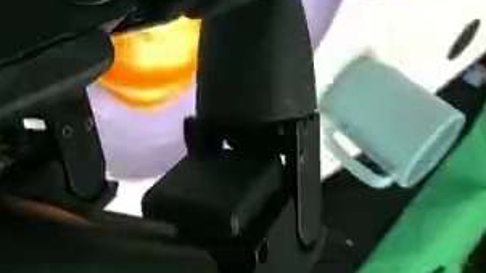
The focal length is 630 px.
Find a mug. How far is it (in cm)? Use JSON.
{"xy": [396, 121], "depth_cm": 51.5}
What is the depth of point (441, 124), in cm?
50.9
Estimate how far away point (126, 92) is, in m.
0.311
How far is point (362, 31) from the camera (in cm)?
51.6
